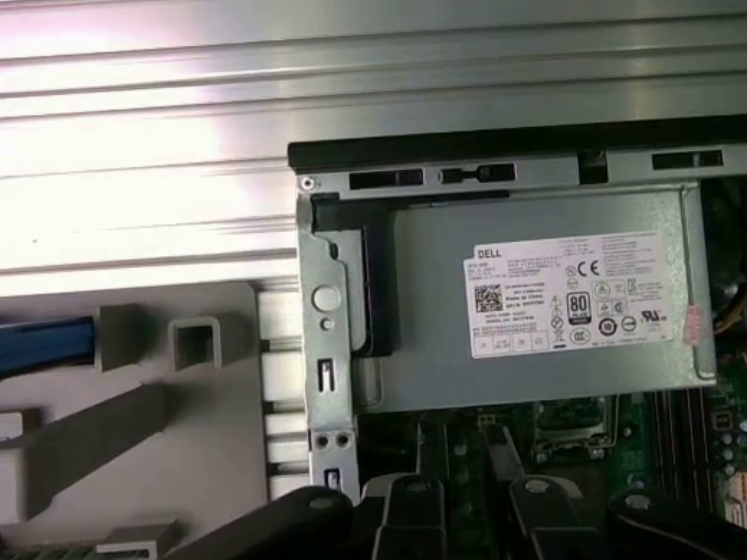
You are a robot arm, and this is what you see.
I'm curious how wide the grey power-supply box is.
0.077 meters
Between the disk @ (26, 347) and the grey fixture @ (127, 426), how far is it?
0.074 meters
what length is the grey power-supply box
0.119 meters
